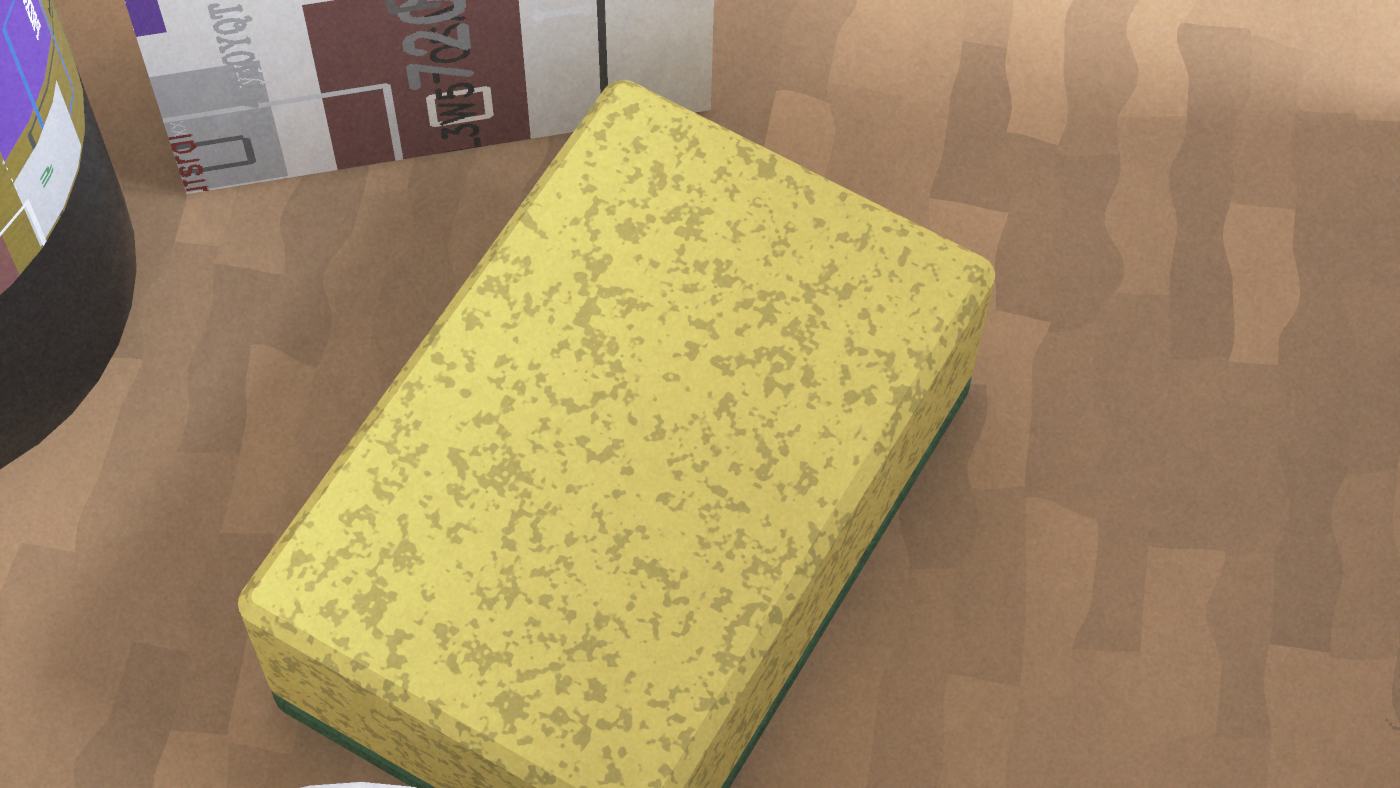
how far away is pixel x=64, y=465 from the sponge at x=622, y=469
That's roughly 9.4 cm.
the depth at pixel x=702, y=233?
35.8 cm or so.
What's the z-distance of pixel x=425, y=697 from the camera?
Roughly 32.7 cm from the viewpoint.
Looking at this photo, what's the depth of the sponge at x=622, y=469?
That's 34.2 cm.
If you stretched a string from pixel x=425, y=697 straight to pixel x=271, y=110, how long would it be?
Best guess: 10.6 cm.
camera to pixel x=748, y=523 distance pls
Looks like 33.8 cm.
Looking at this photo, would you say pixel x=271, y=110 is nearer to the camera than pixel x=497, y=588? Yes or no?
no
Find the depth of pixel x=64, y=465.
It's about 38.3 cm away.
